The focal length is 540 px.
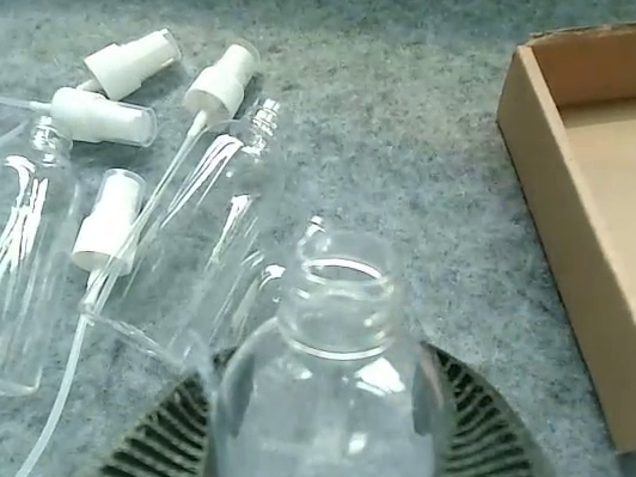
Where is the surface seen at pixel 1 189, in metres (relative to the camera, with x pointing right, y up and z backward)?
(-0.143, 0.022, -0.246)

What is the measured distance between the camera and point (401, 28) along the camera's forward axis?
0.284 metres

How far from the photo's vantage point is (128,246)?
217mm

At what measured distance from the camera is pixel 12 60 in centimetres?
28.5

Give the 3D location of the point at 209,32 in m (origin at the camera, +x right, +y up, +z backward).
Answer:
(-0.057, 0.108, -0.289)

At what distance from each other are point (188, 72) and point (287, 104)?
0.056 metres

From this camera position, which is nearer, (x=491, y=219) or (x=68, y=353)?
(x=68, y=353)

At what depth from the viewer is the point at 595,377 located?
18.9cm

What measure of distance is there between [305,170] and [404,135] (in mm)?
49

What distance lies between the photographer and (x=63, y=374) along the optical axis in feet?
0.669

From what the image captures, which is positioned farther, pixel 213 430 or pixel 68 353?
pixel 68 353

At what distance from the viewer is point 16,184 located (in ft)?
0.810

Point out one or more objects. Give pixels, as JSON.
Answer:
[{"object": "held bottle", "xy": [330, 436]}]

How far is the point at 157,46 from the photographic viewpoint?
0.859ft

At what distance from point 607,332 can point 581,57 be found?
0.119 m

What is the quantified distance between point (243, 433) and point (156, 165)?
170 millimetres

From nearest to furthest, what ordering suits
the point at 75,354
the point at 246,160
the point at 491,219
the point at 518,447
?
the point at 518,447
the point at 75,354
the point at 491,219
the point at 246,160

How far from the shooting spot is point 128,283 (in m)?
0.221
